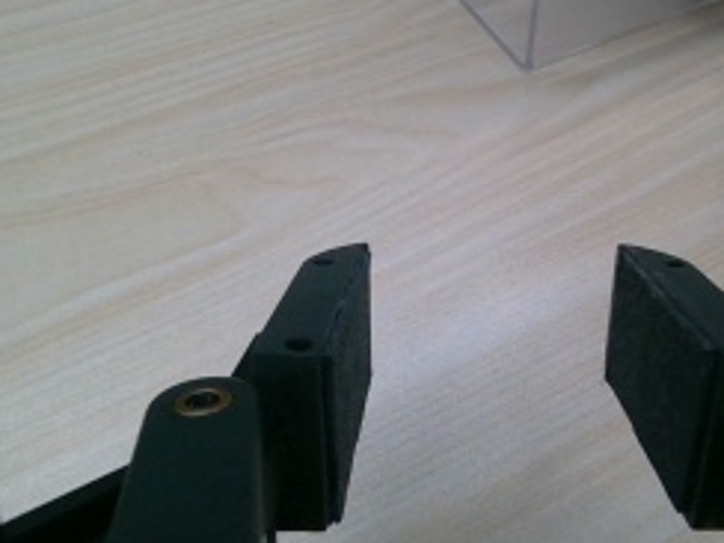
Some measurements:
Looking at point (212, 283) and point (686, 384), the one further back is point (212, 283).
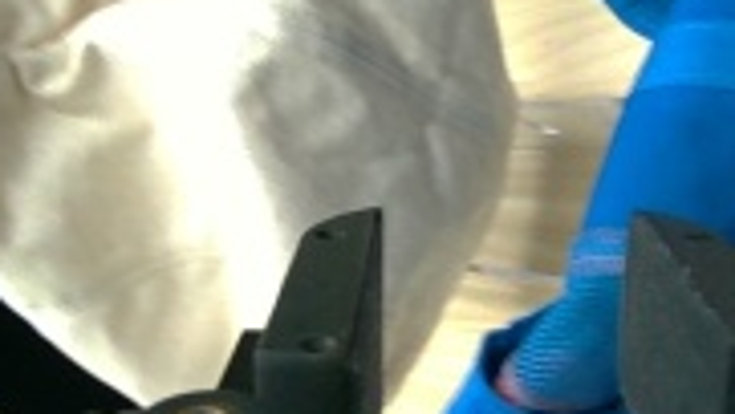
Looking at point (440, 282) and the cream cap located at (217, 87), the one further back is point (440, 282).
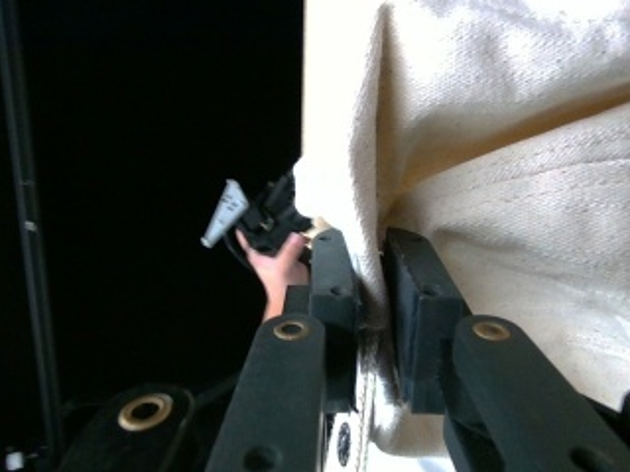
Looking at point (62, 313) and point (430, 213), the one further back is point (62, 313).
